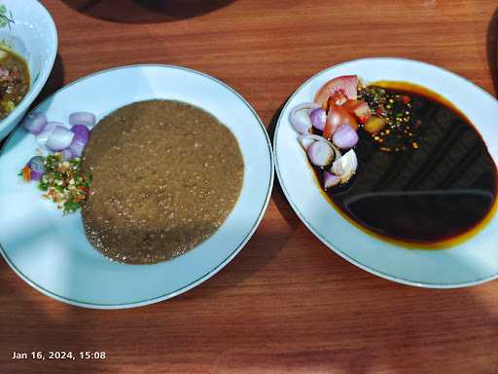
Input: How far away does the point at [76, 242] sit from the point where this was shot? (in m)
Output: 0.367 meters
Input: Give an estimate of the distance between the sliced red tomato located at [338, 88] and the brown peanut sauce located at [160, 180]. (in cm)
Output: 16.4 centimeters
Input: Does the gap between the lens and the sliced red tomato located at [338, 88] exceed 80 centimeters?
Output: No
